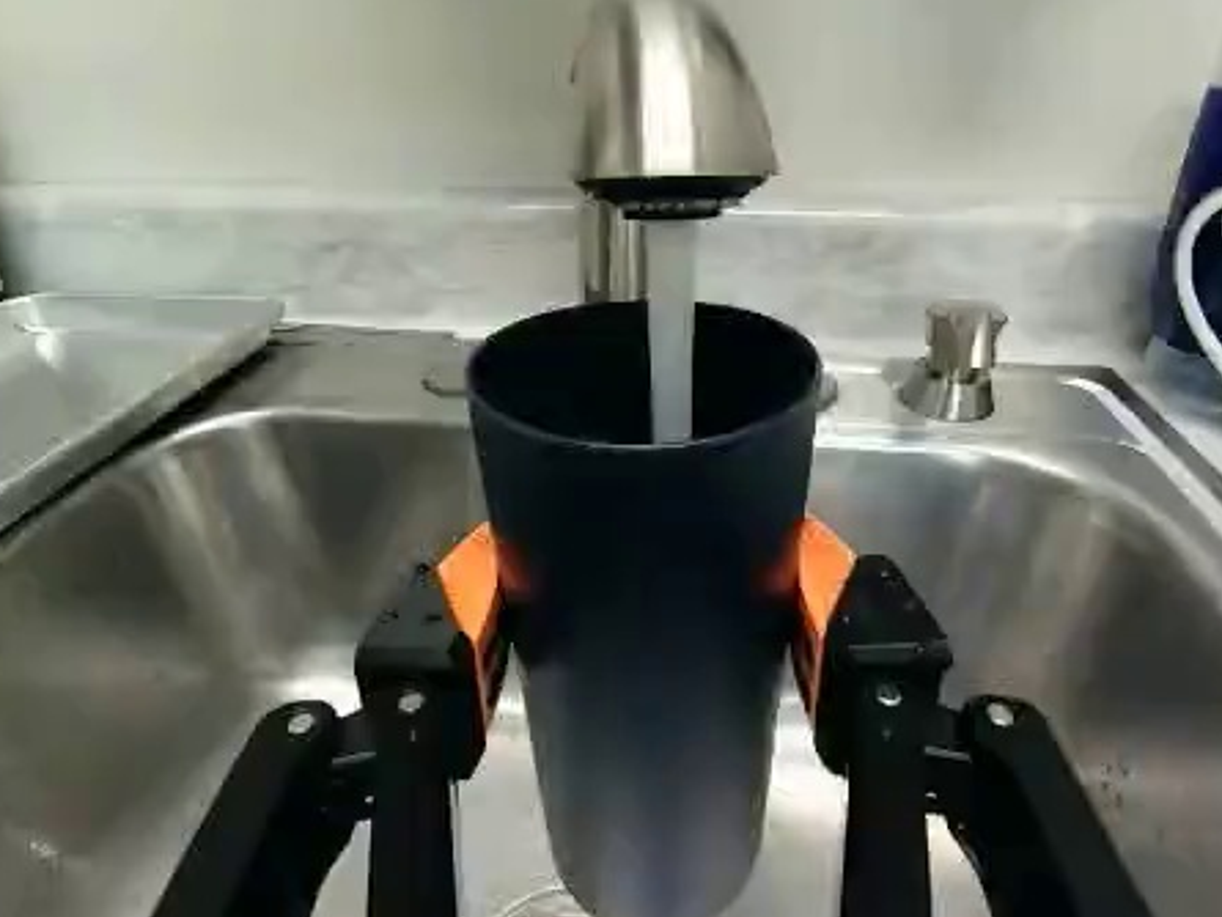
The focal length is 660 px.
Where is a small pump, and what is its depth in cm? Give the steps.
Location: (954, 363)
Endpoints: (941, 421), (959, 299)
Span in pixels = √((959 − 941)² + (421 − 299)²) = 123 px
Real span ≈ 7.0 cm
Distance from the camera = focal length × real span / span in pixels = 660 × 7.0 / 123 = 37.6 cm
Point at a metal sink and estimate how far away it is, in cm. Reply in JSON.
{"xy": [1110, 641], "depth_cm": 32.2}
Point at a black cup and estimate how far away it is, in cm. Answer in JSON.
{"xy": [654, 663], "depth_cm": 13.4}
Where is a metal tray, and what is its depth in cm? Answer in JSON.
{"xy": [12, 404], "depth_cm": 41.9}
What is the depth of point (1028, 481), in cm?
34.7
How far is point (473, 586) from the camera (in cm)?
14.9
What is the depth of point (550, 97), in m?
0.436
